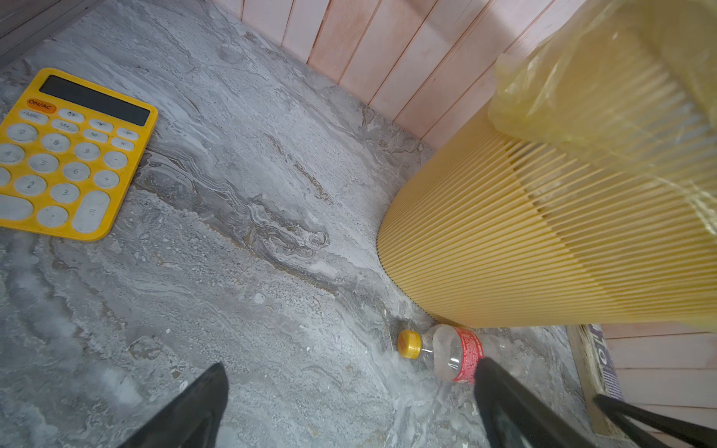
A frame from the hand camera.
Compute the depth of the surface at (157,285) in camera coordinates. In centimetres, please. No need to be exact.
22 centimetres.

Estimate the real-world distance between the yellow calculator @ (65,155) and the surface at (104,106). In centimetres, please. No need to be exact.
6 centimetres.

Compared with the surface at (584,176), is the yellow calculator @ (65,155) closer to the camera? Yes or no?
No.

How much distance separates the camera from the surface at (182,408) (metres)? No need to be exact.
0.07 metres.

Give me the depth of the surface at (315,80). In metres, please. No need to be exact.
0.43 metres.

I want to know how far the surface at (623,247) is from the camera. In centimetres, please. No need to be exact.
17 centimetres.

